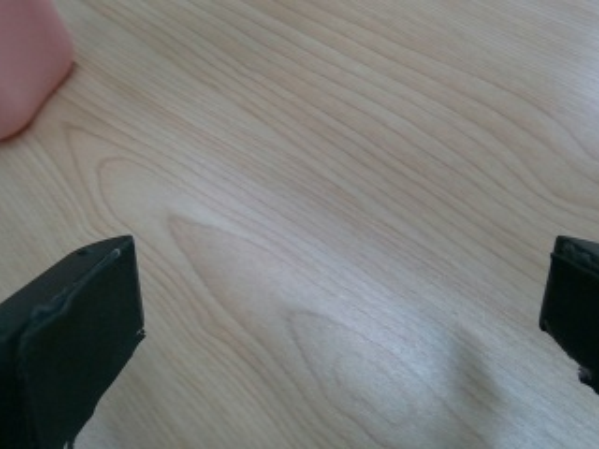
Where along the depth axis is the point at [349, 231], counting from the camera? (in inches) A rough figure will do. Around 6 in.
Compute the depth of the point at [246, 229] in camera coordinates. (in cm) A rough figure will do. Approximately 14 cm.
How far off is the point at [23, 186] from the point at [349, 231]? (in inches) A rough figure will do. Just about 5 in.
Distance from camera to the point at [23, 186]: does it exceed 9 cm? Yep
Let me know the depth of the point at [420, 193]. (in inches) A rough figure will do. Its depth is about 6 in.
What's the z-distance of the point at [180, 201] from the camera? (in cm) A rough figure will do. About 15 cm from the camera.
